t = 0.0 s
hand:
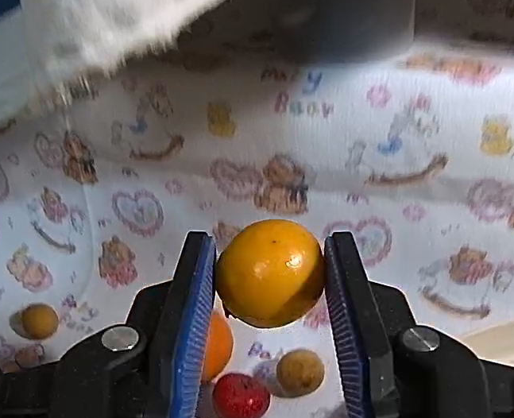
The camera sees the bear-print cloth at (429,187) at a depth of 22 centimeters.
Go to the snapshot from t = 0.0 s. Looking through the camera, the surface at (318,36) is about 22 centimeters away.
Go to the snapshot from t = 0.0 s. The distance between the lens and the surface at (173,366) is 8 centimeters.
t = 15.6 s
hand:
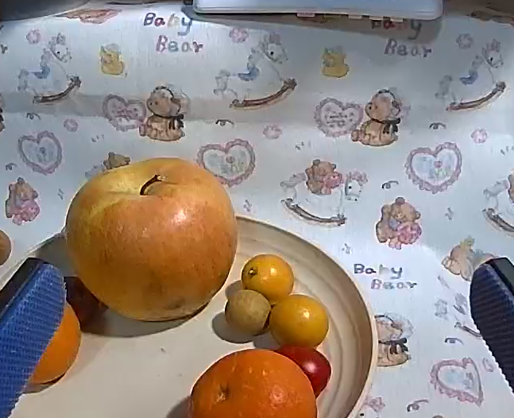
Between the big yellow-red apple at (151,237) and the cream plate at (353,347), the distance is 10 centimeters.
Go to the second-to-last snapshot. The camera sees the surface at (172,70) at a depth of 24 centimeters.
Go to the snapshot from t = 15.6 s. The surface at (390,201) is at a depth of 31 centimeters.
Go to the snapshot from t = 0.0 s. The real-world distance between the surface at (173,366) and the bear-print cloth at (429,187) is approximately 17 centimeters.
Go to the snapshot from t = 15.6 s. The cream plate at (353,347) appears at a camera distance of 22 centimeters.
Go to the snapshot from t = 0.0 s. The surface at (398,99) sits 21 centimeters from the camera.
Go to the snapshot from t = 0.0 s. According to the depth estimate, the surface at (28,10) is 13 centimeters from the camera.
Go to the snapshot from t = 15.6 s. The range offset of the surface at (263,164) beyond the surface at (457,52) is 5 centimeters.
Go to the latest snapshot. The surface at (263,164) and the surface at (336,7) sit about 11 centimeters from each other.
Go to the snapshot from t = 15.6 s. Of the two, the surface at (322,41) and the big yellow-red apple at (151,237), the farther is the surface at (322,41).
